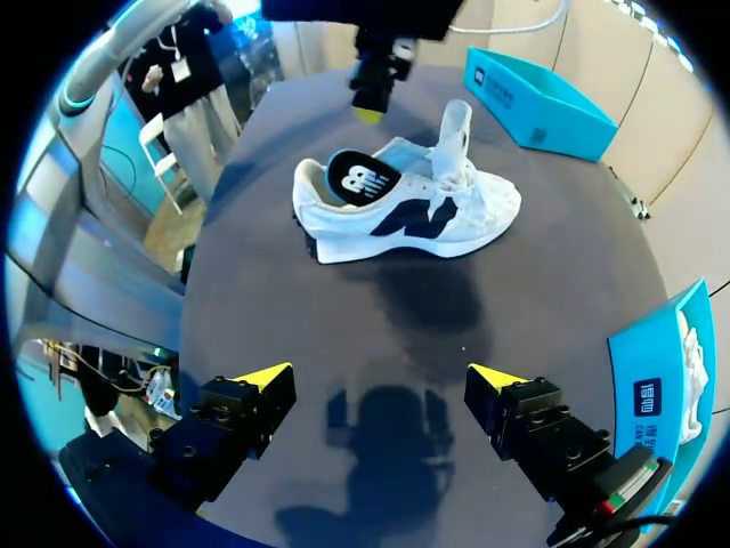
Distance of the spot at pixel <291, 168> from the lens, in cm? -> 38.0 cm
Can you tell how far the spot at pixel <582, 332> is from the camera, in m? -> 0.243 m
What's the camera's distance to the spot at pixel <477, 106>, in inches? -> 18.1 in
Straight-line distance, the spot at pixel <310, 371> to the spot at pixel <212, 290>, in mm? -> 197 mm
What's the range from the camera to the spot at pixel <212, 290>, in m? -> 0.294 m
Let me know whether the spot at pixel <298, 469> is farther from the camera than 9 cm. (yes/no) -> yes
